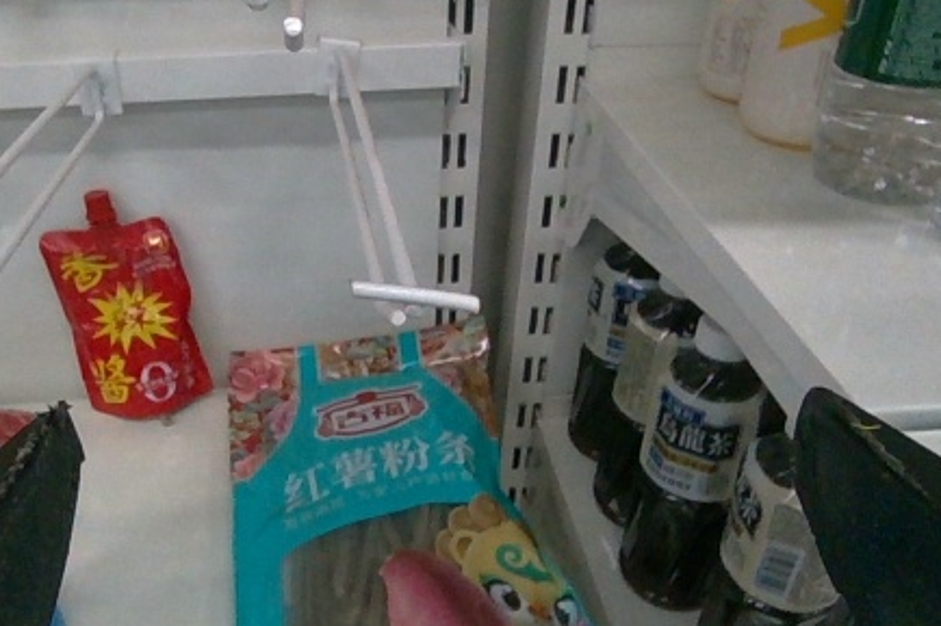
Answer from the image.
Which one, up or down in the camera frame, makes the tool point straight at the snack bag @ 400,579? Down.
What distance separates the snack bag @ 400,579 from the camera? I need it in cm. Around 46.6 centimetres.
